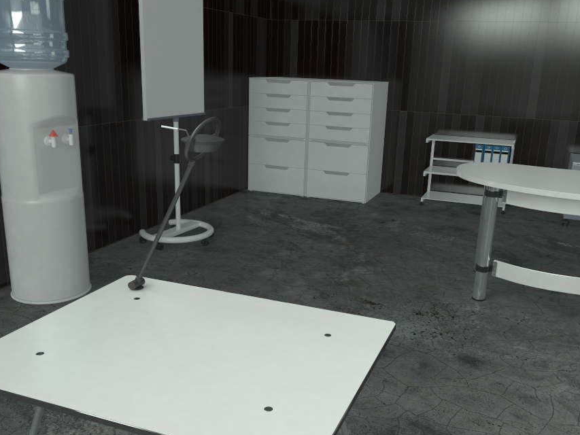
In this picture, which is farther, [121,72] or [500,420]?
[121,72]

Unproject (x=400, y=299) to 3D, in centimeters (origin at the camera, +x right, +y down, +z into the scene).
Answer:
(65, 49, 356)

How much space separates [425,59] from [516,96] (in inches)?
37.5

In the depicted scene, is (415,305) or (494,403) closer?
(494,403)

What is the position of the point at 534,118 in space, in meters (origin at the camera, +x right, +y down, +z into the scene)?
(2.34, -0.95, 5.69)

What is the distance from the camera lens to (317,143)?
596 cm

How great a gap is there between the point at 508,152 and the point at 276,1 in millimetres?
2894

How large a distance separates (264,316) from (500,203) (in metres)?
4.56

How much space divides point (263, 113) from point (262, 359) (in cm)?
484

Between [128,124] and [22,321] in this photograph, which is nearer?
[22,321]

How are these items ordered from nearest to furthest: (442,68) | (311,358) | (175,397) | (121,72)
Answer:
1. (175,397)
2. (311,358)
3. (121,72)
4. (442,68)

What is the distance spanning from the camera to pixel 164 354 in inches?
58.3

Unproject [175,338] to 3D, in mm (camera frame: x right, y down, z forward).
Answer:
(-293, 310, 1565)

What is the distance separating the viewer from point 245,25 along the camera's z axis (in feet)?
19.5

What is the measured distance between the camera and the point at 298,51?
6426 mm

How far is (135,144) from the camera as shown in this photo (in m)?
4.56

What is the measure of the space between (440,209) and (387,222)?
2.70 ft

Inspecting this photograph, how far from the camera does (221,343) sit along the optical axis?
5.06 feet

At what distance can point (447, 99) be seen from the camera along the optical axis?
596cm

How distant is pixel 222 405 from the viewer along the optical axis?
1276mm

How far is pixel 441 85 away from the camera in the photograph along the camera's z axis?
5945 mm

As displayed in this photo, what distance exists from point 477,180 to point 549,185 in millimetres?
375

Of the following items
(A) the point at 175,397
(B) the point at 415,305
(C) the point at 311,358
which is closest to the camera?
(A) the point at 175,397
